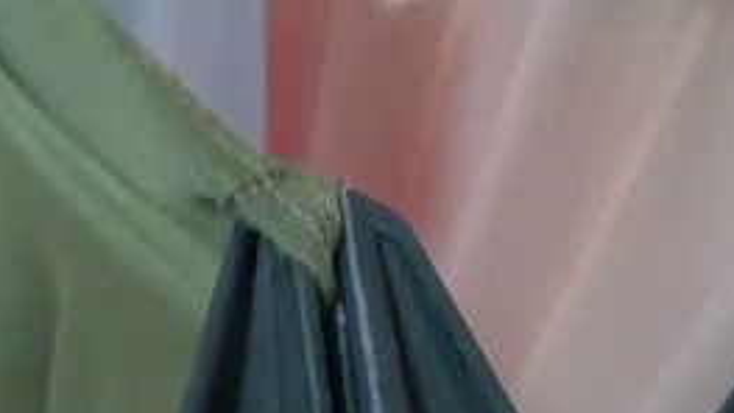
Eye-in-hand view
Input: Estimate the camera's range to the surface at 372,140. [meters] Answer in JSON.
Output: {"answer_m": 0.888}
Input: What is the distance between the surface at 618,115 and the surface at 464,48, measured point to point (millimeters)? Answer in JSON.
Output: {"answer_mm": 139}
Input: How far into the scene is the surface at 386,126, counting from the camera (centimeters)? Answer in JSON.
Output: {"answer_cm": 87.3}
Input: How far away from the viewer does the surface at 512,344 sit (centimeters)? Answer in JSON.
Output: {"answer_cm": 92.7}
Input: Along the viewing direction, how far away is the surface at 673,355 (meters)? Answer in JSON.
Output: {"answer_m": 0.854}
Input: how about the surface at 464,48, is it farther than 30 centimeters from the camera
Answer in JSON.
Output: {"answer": true}
